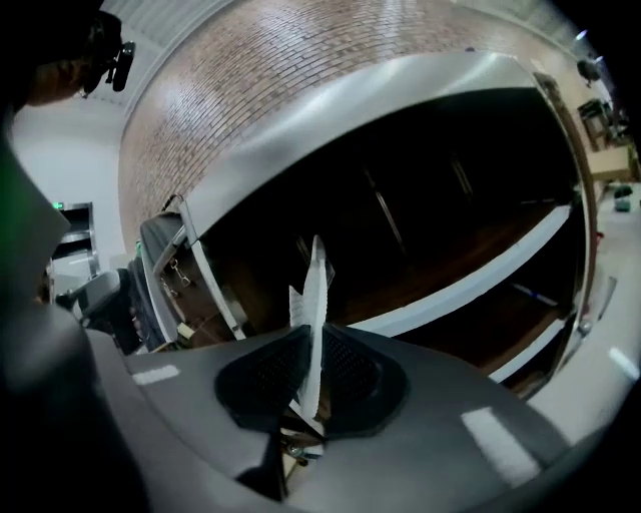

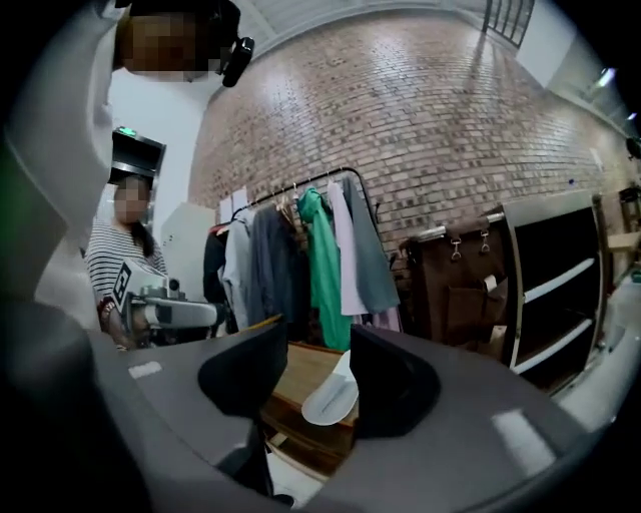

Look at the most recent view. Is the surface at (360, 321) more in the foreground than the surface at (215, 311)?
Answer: no
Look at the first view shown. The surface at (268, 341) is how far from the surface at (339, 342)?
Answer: They're about 4.0 cm apart.
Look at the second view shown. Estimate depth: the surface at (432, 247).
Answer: I'd say 43.0 cm.
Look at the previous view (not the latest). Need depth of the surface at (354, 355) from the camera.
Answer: 7.0 cm from the camera.
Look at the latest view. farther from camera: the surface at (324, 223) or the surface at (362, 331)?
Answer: The surface at (324, 223).
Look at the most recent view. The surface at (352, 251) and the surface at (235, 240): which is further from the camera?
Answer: I think the surface at (235, 240).
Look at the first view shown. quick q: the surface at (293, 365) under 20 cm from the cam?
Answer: yes
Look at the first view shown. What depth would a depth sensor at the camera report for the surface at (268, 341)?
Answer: Depth: 6.8 cm.
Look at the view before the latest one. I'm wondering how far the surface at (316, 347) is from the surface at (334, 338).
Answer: I'd say 2.4 cm.
